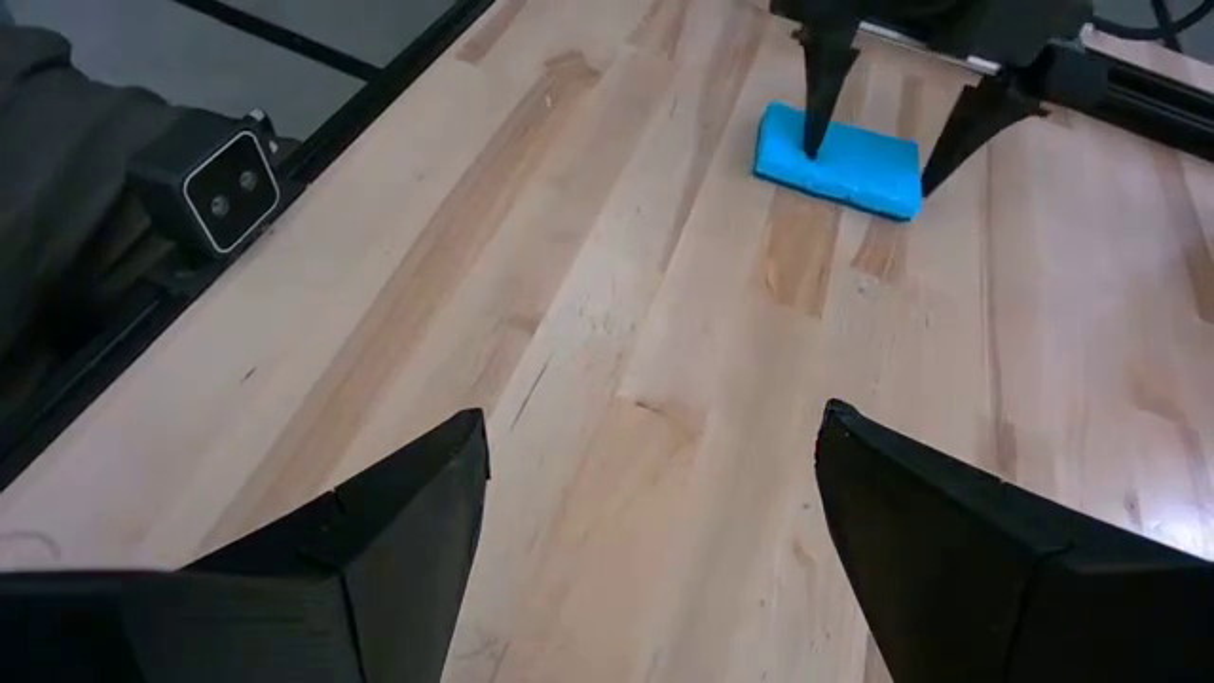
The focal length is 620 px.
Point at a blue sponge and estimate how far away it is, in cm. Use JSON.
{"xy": [862, 173], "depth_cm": 38.2}
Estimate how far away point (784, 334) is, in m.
0.32
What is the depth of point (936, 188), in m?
0.42
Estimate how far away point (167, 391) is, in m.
0.24
